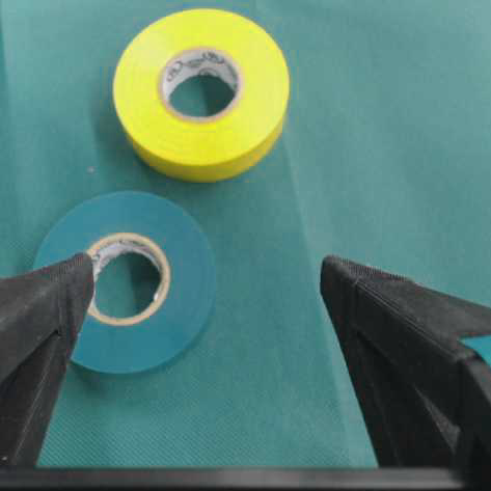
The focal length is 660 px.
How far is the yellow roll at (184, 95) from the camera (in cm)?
27.5
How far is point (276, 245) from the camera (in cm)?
27.5
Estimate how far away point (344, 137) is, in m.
0.288
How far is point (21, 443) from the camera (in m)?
0.126
